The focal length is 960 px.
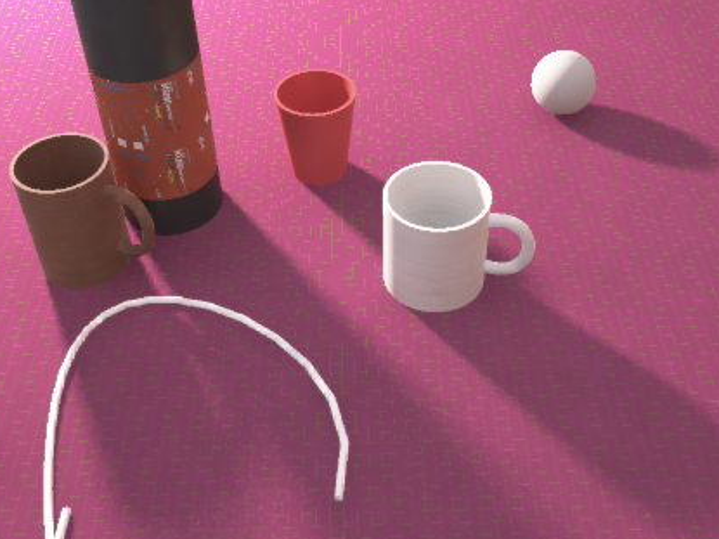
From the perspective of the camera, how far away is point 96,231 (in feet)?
2.453

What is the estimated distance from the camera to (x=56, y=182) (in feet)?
2.579

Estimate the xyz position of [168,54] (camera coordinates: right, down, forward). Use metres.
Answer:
(-0.141, -0.160, 0.709)

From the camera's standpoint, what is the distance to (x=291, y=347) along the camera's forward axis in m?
0.724

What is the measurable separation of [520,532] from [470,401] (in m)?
0.107

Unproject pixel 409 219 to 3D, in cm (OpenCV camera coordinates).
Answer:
(4.1, -4.1, 78.3)

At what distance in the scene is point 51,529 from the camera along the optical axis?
621mm

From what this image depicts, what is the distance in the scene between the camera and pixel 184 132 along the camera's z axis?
0.760 meters

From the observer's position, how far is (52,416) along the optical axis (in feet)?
2.242

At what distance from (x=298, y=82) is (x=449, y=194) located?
18.5cm

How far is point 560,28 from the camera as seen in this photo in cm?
105.0

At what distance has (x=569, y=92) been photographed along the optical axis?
2.932ft

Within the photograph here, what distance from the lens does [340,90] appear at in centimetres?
85.1

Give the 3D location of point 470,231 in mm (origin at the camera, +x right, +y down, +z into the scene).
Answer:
(81, -28, 702)
